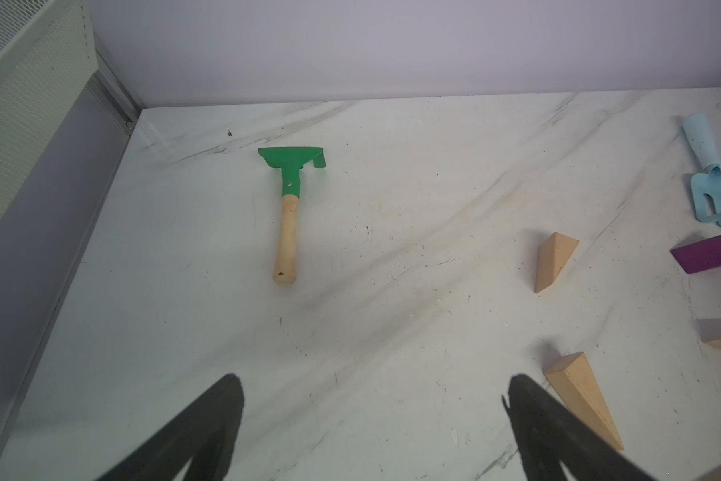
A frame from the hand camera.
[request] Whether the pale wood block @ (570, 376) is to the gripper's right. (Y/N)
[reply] Y
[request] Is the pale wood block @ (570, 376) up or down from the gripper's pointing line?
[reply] To aim directly at the pale wood block @ (570, 376), the end effector must shift, in its own frame, down.
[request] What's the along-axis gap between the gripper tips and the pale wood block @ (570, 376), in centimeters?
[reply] The pale wood block @ (570, 376) is 8.7 cm ahead.
